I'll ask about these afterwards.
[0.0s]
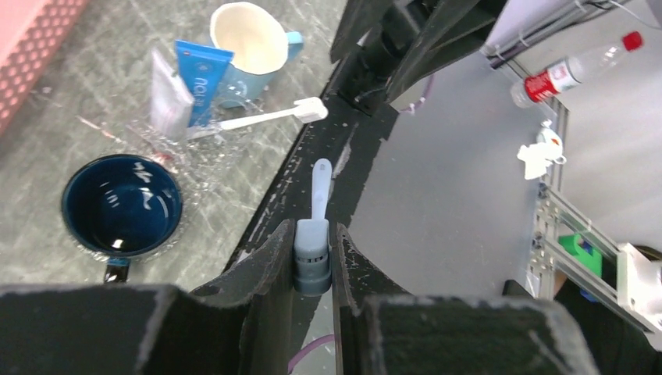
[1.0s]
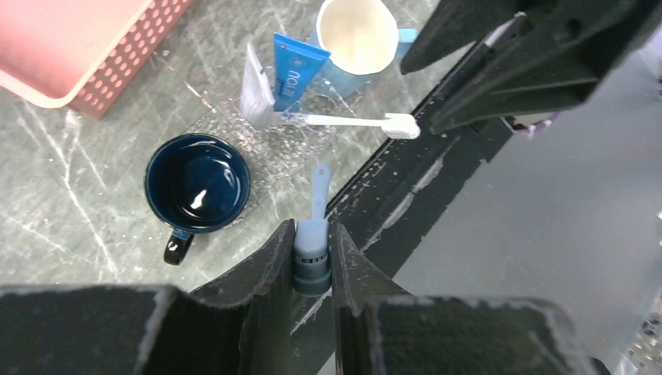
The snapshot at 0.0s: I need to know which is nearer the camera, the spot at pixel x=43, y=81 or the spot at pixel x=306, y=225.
the spot at pixel x=306, y=225
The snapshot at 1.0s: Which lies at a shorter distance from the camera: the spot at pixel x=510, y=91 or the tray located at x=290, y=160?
the spot at pixel x=510, y=91
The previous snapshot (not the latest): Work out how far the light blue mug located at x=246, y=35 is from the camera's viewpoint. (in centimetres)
39.3 cm
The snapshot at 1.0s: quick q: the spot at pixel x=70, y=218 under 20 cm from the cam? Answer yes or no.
no
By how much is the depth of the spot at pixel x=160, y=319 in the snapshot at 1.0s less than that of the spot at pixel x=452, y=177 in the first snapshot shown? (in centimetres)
57.4 cm
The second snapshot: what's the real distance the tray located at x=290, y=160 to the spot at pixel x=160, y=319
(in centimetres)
38.1 cm
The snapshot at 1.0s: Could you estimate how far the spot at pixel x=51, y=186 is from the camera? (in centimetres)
34.3 cm
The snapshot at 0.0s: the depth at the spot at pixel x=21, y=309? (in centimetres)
3.3 cm
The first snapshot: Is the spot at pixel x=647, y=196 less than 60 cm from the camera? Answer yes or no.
no
